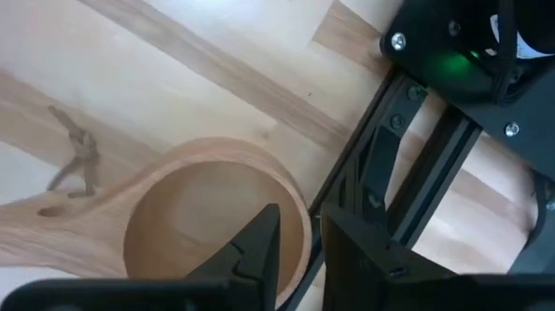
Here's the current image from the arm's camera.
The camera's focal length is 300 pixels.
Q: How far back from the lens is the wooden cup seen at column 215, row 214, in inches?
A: Somewhere near 7.6 in.
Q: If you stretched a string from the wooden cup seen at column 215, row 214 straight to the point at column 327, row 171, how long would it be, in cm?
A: About 8.2 cm apart.
